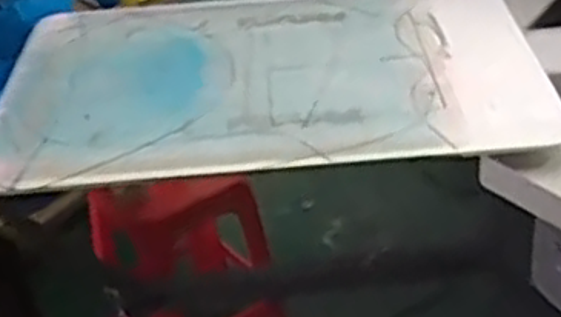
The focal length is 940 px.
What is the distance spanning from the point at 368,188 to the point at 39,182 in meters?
1.301

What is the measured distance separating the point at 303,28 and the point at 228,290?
0.658 m

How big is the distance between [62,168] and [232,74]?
1.057ft

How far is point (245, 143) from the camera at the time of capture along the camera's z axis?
1307 mm

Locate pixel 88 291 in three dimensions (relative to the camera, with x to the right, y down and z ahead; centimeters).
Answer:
(-38.5, 26.7, 190.6)

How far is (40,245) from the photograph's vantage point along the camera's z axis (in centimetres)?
178.3

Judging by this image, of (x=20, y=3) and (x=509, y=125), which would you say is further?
(x=20, y=3)

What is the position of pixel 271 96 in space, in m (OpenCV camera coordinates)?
(-0.014, -0.094, 1.422)

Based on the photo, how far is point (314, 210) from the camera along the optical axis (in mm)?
2526

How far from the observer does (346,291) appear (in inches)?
77.53

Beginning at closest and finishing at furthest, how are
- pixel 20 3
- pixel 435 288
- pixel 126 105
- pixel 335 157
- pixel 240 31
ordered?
pixel 335 157 < pixel 126 105 < pixel 240 31 < pixel 435 288 < pixel 20 3

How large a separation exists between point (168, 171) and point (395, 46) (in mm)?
466

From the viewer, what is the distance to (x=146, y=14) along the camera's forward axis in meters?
1.737

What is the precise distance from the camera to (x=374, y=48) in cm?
154.0

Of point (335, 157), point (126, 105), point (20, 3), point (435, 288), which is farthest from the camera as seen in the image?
point (20, 3)

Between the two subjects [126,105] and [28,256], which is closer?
[126,105]

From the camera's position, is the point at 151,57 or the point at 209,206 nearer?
the point at 151,57

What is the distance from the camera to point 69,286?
1.880 meters

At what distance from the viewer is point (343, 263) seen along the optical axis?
6.397ft

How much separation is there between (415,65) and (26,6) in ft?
3.807

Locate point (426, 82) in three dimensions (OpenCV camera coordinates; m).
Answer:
(0.221, -0.115, 1.411)

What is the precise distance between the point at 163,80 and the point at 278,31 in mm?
251

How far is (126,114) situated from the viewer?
1410mm
